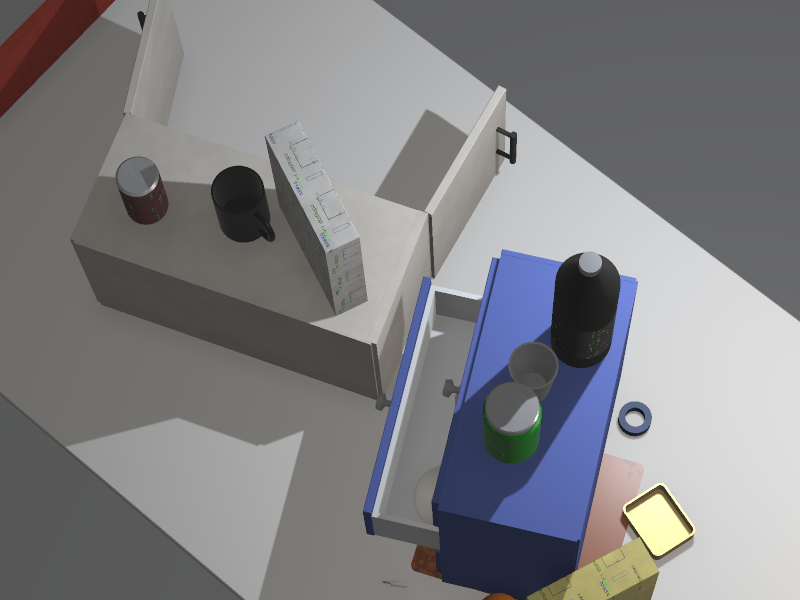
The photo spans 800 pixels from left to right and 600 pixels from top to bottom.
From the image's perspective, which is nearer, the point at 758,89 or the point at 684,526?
the point at 684,526

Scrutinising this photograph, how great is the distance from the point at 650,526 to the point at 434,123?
0.783 m

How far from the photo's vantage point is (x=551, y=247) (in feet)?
12.793

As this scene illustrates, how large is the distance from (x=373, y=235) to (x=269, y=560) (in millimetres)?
553

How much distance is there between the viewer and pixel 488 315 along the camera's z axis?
3391 mm

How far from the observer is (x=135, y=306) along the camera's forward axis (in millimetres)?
3826

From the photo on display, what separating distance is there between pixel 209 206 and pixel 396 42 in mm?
576

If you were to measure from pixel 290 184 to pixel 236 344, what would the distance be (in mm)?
529

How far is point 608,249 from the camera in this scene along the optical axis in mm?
3895

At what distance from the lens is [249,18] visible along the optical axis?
13.324 feet

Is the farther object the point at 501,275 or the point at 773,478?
the point at 773,478

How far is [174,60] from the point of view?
3.966 metres

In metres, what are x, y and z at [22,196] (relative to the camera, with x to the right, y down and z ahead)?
(-0.636, -0.174, 3.961)

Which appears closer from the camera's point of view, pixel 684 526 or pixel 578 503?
pixel 578 503

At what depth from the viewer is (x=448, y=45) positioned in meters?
4.851

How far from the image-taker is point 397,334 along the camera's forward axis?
372.8 cm

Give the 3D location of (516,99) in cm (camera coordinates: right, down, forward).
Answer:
(23.8, -41.0, 480.4)
